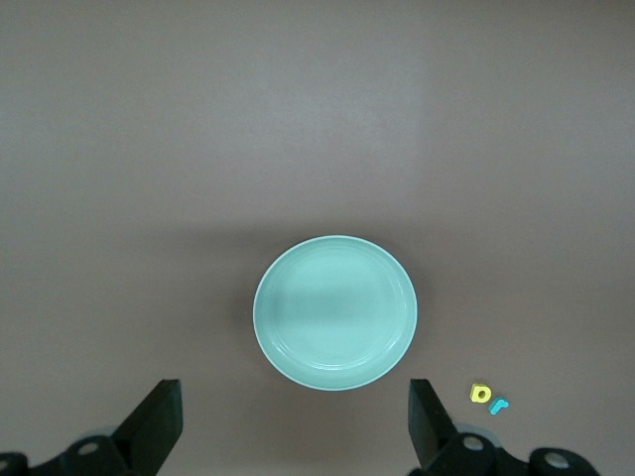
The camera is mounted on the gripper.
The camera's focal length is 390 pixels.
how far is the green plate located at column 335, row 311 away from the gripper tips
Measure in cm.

Around 32.3 cm

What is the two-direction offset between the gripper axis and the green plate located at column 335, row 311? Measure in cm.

Right 2.9 cm, down 5.3 cm

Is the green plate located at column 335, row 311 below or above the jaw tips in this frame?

Above

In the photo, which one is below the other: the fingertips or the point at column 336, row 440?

The point at column 336, row 440

